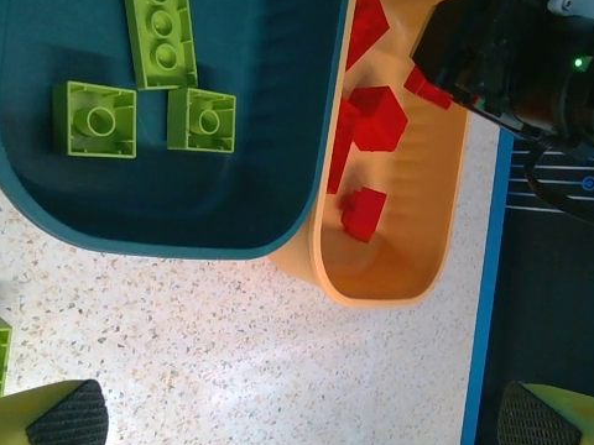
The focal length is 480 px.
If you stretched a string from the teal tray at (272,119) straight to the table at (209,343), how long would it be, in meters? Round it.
0.15 m.
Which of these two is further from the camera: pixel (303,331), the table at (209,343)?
Pixel (303,331).
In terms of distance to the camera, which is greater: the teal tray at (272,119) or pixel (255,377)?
Pixel (255,377).
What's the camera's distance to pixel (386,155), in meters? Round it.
0.42 m.
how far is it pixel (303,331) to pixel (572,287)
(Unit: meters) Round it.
0.40 m.
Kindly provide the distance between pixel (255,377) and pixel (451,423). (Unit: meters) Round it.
0.36 m.
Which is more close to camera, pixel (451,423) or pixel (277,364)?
Pixel (277,364).
